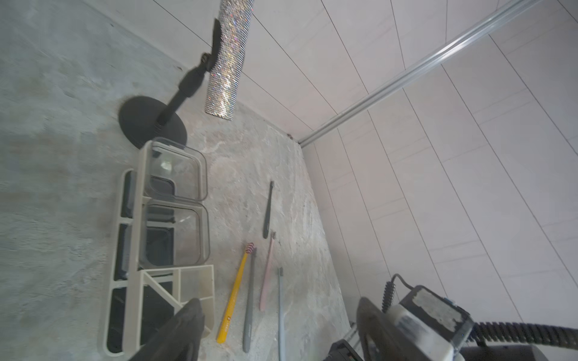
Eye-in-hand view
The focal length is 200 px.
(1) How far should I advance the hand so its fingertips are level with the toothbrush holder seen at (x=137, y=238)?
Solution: 10.6 cm
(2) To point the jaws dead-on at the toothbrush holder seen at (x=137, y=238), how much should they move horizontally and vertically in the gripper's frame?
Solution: left: 15.1 cm, then down: 5.1 cm
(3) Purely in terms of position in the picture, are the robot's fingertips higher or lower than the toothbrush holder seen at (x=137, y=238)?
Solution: lower
